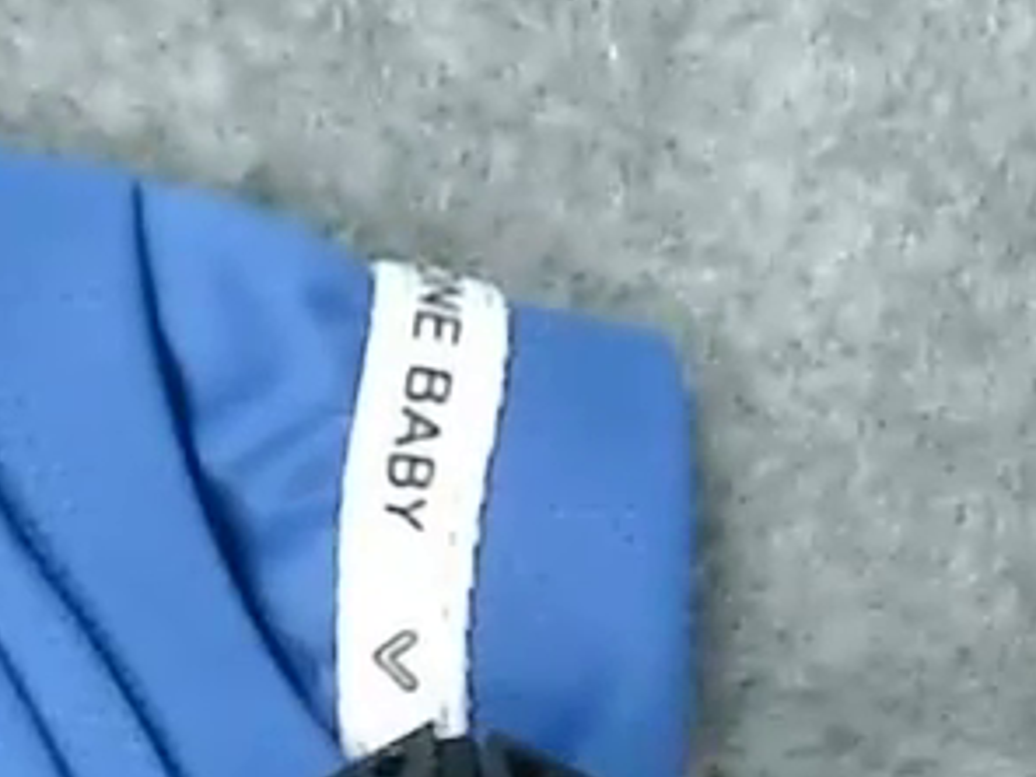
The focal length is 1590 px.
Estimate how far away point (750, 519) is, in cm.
14.5
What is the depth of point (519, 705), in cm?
13.5
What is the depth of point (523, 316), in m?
0.135
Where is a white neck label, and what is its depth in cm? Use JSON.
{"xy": [421, 498], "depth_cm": 13.3}
